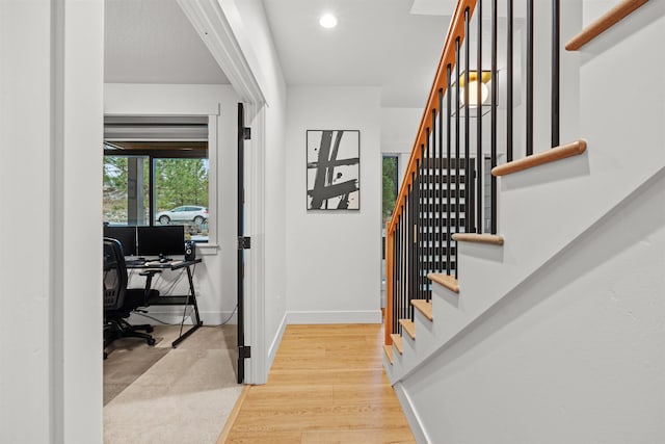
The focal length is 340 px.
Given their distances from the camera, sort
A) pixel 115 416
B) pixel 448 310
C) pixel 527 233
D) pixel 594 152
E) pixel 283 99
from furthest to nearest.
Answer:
pixel 283 99
pixel 115 416
pixel 448 310
pixel 527 233
pixel 594 152

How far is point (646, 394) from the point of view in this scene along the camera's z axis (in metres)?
0.59

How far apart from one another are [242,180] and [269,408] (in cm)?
143

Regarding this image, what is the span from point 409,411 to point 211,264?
8.68 ft

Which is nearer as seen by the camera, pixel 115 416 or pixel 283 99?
pixel 115 416

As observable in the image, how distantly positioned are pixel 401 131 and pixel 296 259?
7.10ft

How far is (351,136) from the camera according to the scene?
3734 mm

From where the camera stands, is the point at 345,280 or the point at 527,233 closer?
the point at 527,233

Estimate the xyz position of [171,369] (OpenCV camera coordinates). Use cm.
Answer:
(-120, 111, 259)

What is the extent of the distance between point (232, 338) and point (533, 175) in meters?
3.08

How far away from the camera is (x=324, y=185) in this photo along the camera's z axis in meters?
3.75

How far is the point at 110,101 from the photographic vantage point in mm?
3596

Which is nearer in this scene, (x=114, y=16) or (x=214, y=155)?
(x=114, y=16)

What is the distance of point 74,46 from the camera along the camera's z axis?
606mm

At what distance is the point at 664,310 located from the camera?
565 millimetres

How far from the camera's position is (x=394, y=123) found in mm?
4480

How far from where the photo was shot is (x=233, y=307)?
12.4 ft

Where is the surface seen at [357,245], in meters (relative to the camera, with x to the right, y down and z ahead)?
(0.28, 0.26, 3.78)

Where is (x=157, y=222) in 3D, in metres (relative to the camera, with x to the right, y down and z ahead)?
(-2.13, 0.00, 4.19)

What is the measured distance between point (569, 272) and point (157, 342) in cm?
339

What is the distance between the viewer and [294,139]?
3736 millimetres

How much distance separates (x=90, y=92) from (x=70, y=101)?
0.25ft

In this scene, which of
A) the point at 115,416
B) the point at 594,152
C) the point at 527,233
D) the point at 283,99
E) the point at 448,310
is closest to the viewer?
the point at 594,152
